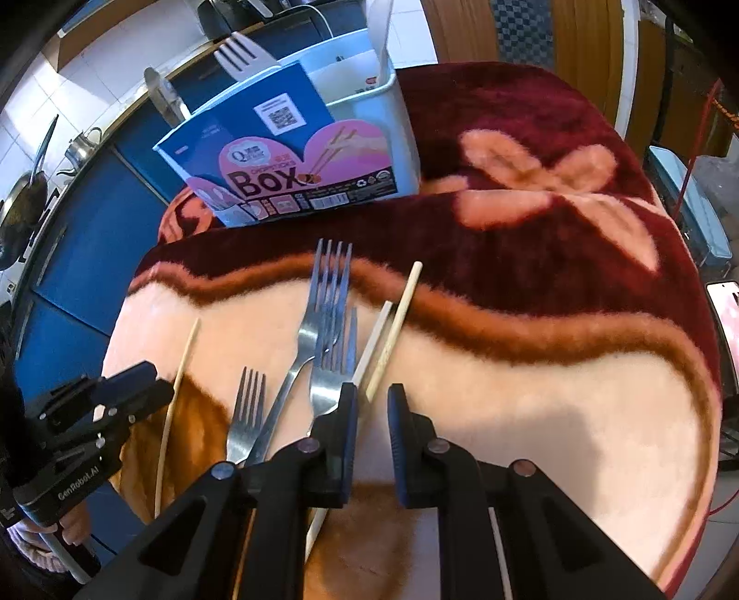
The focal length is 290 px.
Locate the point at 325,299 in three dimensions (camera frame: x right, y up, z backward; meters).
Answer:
(-0.025, 0.012, -0.155)

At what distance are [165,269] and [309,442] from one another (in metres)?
0.285

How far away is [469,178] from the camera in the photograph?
0.190 meters

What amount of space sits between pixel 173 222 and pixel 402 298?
356 millimetres

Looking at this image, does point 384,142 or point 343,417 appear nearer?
point 343,417

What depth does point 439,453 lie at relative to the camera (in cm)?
7.3

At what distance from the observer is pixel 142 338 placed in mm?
218

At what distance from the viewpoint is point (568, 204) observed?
0.445ft

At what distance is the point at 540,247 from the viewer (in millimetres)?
132

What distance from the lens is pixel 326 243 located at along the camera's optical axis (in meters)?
0.178

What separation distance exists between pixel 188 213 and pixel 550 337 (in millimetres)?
396

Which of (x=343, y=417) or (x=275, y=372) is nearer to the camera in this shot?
(x=343, y=417)

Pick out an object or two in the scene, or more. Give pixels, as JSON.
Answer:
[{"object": "metal handle", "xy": [162, 99]}]

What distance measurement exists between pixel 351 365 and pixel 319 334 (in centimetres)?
2.6

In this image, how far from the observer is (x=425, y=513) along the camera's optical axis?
101 mm

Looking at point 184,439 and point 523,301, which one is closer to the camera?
point 523,301

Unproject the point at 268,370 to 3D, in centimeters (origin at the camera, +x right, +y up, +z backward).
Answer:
(-5.8, -2.9, -15.4)

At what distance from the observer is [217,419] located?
0.152 m
